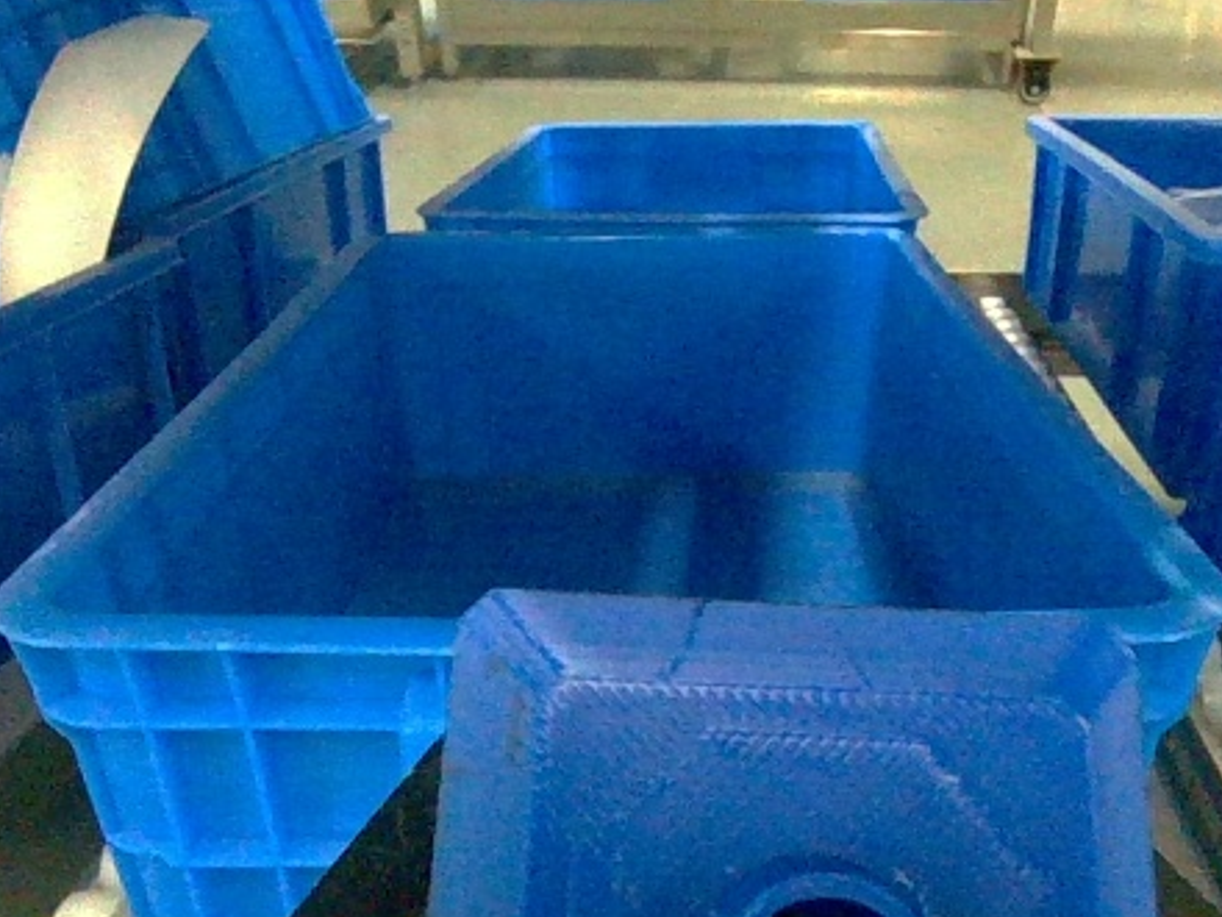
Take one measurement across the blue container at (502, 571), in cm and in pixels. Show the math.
Physical size ≈ 33.4 cm
Edge pixels: (44, 712), (1056, 403)
Apparent size = √((1056 - 44)² + (712 - 403)²) = 1058 px
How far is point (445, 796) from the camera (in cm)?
7.0
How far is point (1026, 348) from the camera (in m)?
0.987
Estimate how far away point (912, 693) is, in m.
0.061
